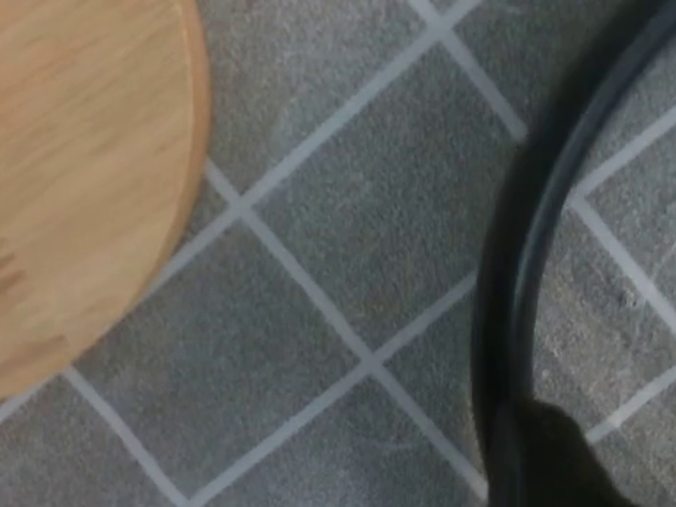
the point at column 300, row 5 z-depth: 19.7 cm
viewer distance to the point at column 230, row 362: 20.9 cm
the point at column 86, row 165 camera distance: 18.8 cm
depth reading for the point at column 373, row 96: 19.8 cm
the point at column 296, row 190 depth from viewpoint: 20.2 cm
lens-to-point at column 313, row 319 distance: 20.5 cm
